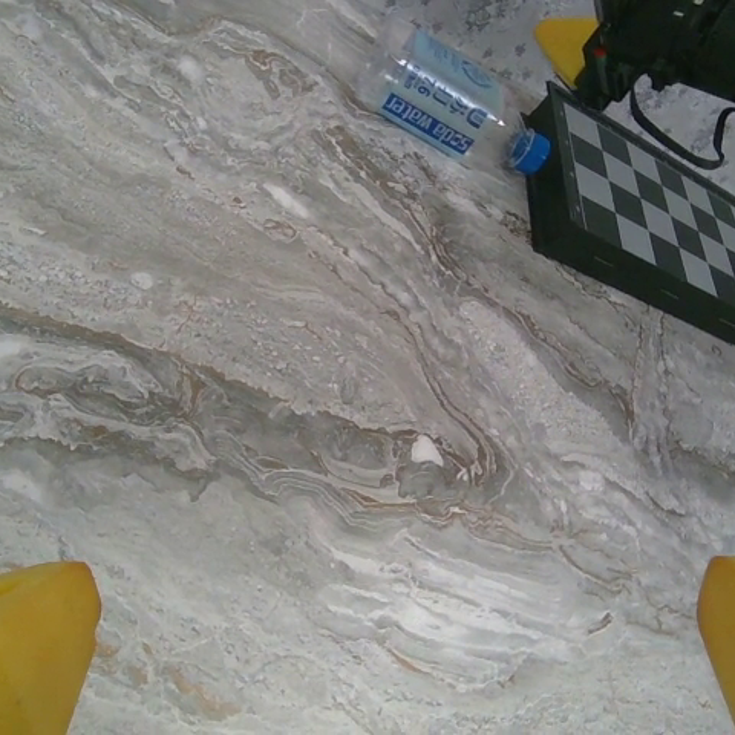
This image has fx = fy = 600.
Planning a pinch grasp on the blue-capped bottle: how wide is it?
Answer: 6.7 cm.
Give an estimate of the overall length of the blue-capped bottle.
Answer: 16.0 cm.
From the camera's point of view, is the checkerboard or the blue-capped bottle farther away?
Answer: The checkerboard.
